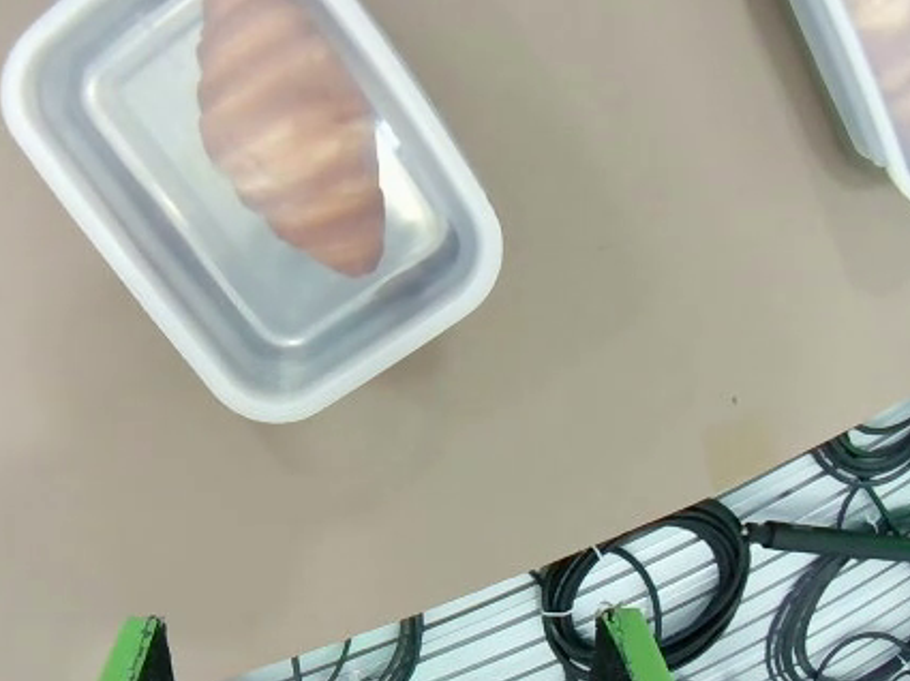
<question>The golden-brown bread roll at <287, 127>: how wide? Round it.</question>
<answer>6 cm</answer>
